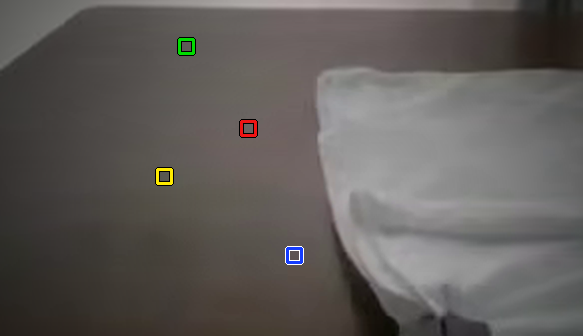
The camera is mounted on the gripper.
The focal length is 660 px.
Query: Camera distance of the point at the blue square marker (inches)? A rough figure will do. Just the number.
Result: 12
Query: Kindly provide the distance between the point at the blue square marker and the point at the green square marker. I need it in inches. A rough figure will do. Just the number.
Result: 13
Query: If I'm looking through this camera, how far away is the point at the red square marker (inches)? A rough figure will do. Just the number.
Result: 17
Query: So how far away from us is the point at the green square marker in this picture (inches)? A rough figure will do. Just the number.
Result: 23
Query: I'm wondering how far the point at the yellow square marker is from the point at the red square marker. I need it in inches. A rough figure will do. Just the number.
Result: 3
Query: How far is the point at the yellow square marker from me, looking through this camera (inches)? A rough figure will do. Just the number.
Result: 15
